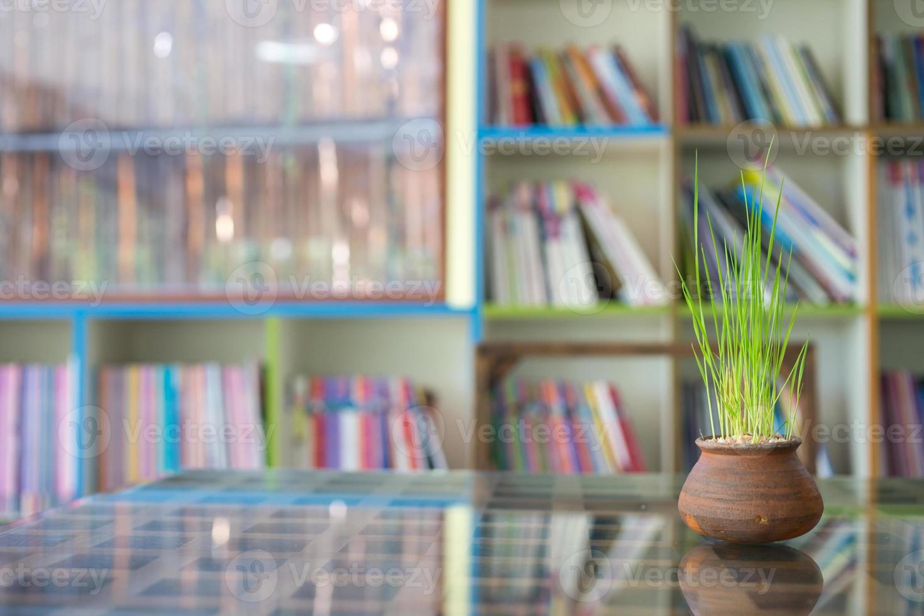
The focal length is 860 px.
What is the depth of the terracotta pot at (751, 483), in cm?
79.1
